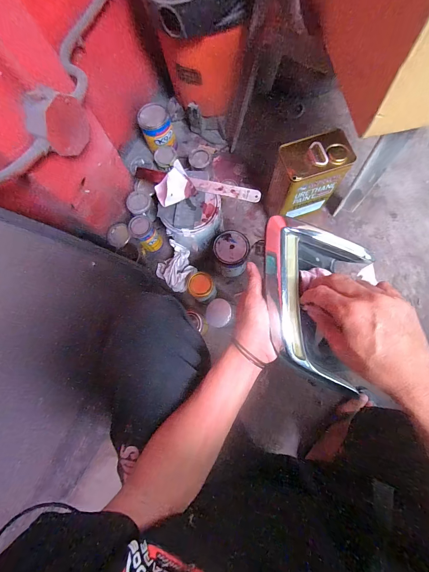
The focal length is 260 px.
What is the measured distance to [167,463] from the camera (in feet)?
1.023

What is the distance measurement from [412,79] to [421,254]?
0.628m

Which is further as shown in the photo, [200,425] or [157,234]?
[157,234]

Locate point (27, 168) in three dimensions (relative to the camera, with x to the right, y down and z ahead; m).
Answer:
(-0.368, -0.232, 0.505)

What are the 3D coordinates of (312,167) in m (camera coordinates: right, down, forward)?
(0.240, -0.289, 0.627)

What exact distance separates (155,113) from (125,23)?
0.240m

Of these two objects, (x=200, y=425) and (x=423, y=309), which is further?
(x=423, y=309)

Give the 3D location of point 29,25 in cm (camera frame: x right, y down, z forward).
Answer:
(-31.2, -43.9, 43.2)

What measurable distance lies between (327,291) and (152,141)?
33.06 inches

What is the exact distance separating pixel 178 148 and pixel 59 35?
477 millimetres

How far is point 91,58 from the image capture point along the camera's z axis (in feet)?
2.313

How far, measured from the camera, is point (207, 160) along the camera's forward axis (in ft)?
2.713

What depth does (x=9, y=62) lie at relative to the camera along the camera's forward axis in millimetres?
419

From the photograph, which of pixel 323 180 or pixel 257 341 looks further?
pixel 323 180

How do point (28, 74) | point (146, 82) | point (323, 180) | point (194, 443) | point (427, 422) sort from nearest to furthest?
1. point (427, 422)
2. point (194, 443)
3. point (28, 74)
4. point (323, 180)
5. point (146, 82)

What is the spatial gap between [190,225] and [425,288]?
2.304ft

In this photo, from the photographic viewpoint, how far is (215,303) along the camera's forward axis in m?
0.720

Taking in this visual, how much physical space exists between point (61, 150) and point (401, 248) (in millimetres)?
941

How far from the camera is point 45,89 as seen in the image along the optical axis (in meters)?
0.446

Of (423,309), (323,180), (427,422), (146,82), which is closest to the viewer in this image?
(427,422)

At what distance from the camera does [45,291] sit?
671mm

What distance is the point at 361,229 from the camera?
2.727 feet

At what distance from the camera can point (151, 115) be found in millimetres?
834
